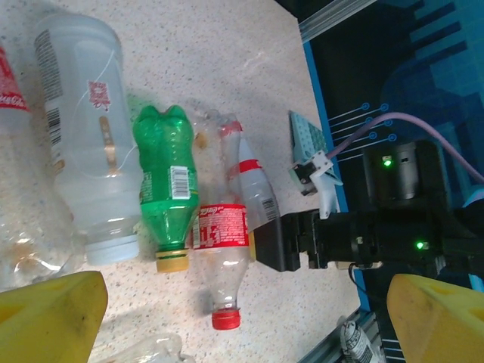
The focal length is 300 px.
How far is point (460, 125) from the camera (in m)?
0.578
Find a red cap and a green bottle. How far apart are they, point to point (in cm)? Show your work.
Red cap: at (225, 319), depth ~ 30.1 cm
Green bottle: at (163, 135), depth ~ 27.9 cm
Offset across the image ~ 19.4 cm
Depth offset = 30.1 - 27.9 = 2.2 cm
Total distance = sqrt(offset across the image**2 + depth offset**2) = sqrt(19.4**2 + 2.2**2) = 19.5 cm
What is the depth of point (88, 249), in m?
0.215
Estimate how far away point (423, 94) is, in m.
0.620
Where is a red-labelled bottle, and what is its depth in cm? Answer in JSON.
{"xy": [221, 237], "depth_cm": 30.3}
